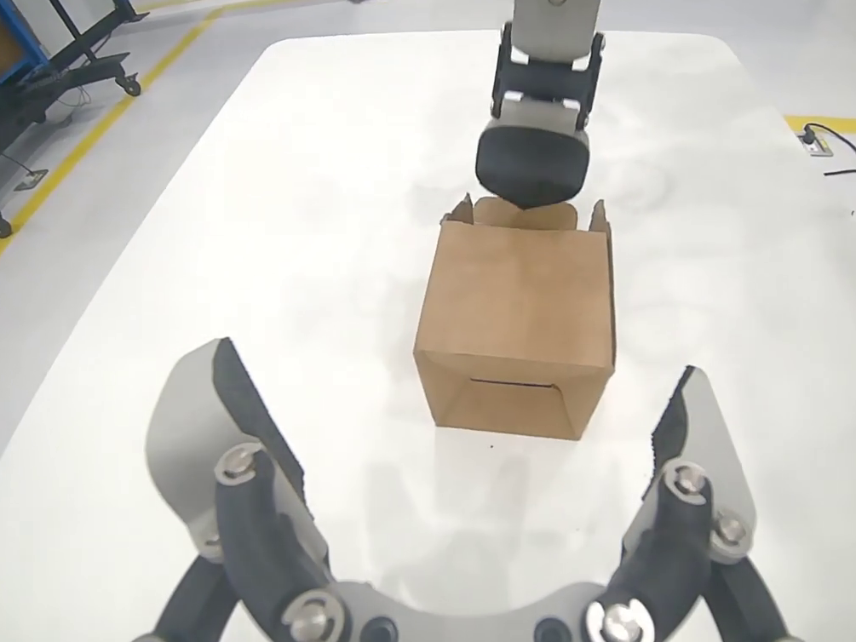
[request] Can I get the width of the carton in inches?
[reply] 3.2 in
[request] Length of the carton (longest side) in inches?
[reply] 4.8 in
